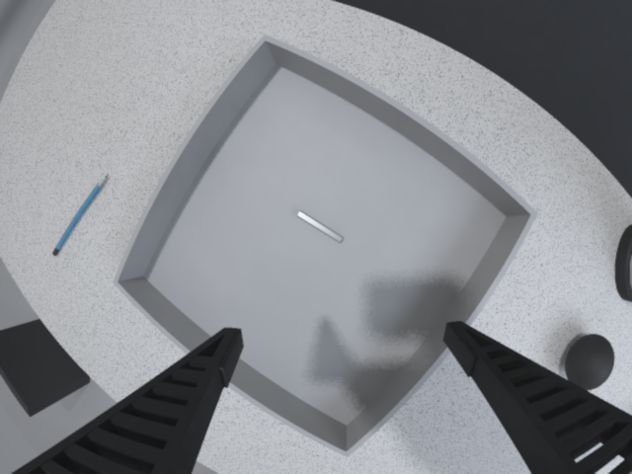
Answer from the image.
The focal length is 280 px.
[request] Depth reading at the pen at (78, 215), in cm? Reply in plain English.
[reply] From the viewpoint of this photo, the pen at (78, 215) is 23.6 cm away.
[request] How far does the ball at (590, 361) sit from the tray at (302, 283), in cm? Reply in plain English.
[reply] A string stretched from the tray at (302, 283) to the ball at (590, 361) would measure 27.2 cm.
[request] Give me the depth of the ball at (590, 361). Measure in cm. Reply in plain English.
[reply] Measured from the camera, the ball at (590, 361) is 14.7 cm away.
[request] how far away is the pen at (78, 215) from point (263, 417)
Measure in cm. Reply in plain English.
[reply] The distance of point (263, 417) from the pen at (78, 215) is about 28.8 cm.
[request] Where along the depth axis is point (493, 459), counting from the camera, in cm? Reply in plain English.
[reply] Point (493, 459) is at a depth of 20.1 cm.
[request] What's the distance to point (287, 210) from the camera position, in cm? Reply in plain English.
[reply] The camera's distance to point (287, 210) comes out to 21.3 cm.
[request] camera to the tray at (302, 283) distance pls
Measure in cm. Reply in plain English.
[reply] The depth at the tray at (302, 283) is 21.3 cm.
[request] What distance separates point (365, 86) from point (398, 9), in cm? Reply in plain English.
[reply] distance from point (365, 86) to point (398, 9) is roughly 50.5 cm
